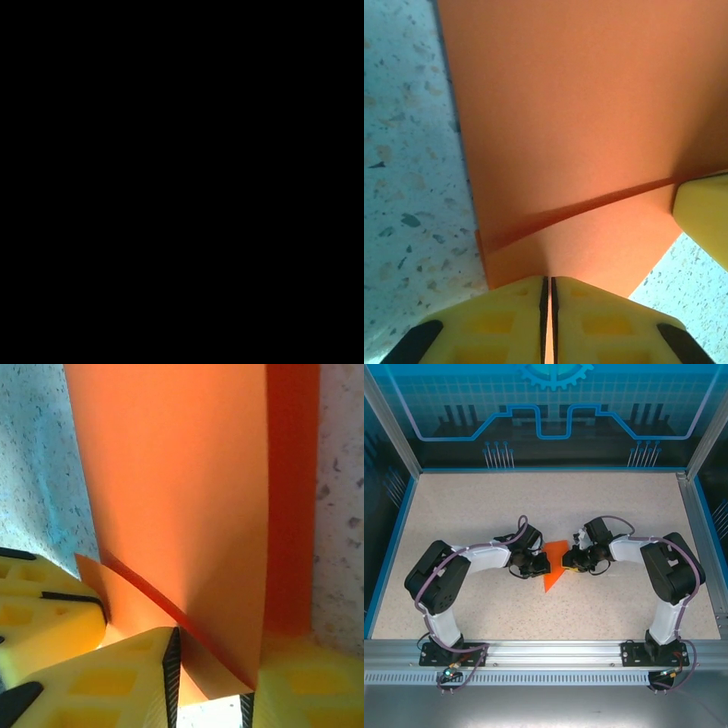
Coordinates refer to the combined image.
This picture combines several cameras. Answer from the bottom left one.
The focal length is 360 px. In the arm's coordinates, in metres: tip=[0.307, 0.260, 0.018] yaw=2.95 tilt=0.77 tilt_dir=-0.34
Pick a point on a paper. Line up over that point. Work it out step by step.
Paper: pixel (175, 434)
Spot straight below the gripper: (208, 644)
Gap right in the picture ≈ -0.014 m
Gap up in the picture ≈ 0.052 m
Picture right, in the arm's axes = (cos(yaw), sin(yaw)) = (cos(2.95), sin(2.95)) = (-0.982, 0.190)
Picture up, in the arm's axes = (-sin(yaw), cos(yaw)) = (-0.190, -0.982)
Move = gap right × picture right + gap up × picture up = -0.014 × (-0.982, 0.190) + 0.052 × (-0.190, -0.982) = (0.004, -0.054) m
New position = tip + move = (0.307, 0.260) + (0.004, -0.054) = (0.311, 0.206) m
Distance to move = √(0.004² + (-0.054)²) = 0.054 m
Lined up already (within 0.02 m)? 0.054 ≥ 0.02, so no
